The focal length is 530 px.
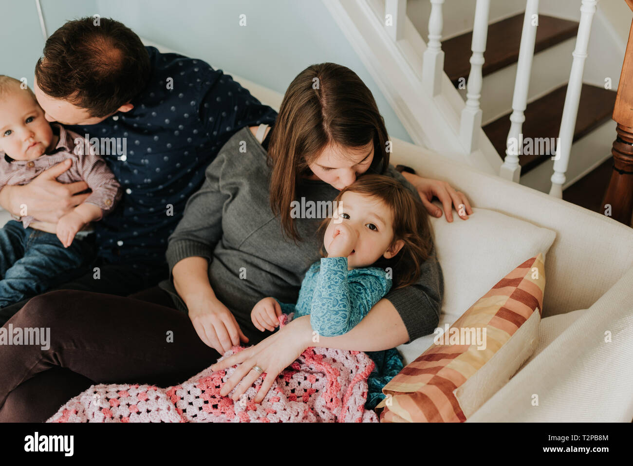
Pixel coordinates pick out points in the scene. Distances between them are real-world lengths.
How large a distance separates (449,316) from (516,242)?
24 cm

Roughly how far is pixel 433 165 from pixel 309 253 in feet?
1.57

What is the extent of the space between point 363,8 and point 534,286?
1150mm

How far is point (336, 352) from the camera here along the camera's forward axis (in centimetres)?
121

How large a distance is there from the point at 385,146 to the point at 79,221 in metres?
0.95

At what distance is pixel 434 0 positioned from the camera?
1.68 m

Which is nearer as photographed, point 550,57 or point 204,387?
point 204,387

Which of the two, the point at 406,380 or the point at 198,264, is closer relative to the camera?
the point at 406,380

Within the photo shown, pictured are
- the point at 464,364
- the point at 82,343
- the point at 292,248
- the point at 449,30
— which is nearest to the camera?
the point at 464,364

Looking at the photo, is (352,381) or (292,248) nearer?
(352,381)

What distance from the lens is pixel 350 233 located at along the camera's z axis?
3.75 ft

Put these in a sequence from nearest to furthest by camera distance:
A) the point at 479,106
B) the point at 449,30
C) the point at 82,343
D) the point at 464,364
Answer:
the point at 464,364 < the point at 82,343 < the point at 479,106 < the point at 449,30

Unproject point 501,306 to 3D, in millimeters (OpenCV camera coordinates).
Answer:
(382, 152, 1099)

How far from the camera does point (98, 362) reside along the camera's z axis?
46.7 inches

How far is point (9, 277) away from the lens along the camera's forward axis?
5.27ft

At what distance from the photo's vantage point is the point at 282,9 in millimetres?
2002

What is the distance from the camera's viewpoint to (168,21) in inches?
93.7

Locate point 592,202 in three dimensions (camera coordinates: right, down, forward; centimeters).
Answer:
(106, -12, 204)

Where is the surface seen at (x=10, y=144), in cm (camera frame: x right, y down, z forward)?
(-90, -26, 158)

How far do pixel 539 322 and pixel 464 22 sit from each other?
63.9 inches

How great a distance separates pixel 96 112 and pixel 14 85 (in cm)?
29

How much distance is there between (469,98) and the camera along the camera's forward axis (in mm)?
1751
